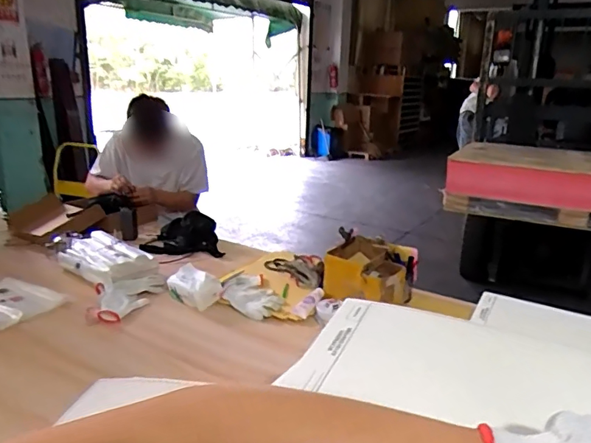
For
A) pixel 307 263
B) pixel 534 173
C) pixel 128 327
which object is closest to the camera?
pixel 128 327

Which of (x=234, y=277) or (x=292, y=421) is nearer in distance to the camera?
(x=292, y=421)

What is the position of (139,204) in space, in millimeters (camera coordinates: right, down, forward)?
(-709, -76, 2203)

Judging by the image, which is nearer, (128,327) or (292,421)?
(292,421)

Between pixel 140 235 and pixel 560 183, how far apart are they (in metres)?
1.890

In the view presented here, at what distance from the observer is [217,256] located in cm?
184.1

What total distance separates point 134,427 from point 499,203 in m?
2.347

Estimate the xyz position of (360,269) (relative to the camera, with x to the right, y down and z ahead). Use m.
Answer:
(0.185, 0.139, 1.378)

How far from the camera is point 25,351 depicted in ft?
3.996

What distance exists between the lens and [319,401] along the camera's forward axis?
315 millimetres

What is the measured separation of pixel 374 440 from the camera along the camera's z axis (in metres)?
0.302

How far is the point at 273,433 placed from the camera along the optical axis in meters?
0.295

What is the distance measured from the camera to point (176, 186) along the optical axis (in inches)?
94.18

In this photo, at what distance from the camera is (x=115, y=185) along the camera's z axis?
215.3cm

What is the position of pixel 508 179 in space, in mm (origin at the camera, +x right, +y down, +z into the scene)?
(1022, -200, 2286)

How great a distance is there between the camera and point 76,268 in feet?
5.220

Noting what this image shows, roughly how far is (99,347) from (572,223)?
2.055 meters

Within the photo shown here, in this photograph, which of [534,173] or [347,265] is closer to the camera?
[347,265]

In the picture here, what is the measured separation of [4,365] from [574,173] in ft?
7.461

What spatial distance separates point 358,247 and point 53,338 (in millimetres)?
916

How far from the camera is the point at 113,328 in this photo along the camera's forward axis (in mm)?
1312

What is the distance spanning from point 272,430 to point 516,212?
2.359m

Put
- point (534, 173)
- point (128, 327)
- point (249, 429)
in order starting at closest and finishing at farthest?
point (249, 429)
point (128, 327)
point (534, 173)
